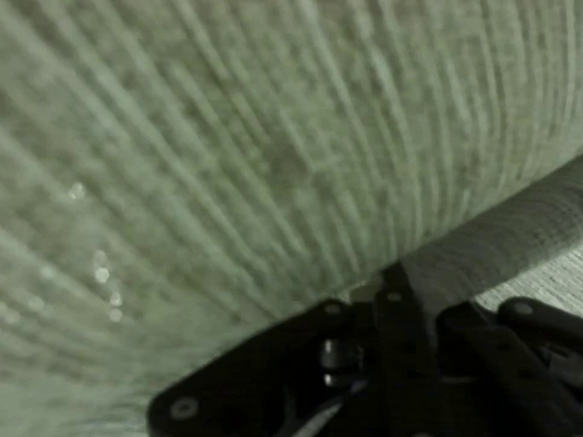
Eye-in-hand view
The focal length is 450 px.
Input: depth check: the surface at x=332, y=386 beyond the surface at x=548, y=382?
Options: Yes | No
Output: Yes
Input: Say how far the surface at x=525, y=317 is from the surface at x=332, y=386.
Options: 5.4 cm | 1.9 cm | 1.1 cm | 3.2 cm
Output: 5.4 cm
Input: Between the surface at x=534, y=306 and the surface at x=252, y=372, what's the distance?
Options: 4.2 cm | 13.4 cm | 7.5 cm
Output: 7.5 cm
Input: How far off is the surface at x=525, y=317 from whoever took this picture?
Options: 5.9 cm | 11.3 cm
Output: 11.3 cm
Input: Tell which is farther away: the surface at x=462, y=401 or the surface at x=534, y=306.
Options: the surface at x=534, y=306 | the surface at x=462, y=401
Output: the surface at x=534, y=306
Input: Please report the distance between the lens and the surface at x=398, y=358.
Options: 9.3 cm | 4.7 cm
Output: 9.3 cm
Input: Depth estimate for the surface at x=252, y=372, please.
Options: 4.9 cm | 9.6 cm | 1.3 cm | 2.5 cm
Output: 9.6 cm
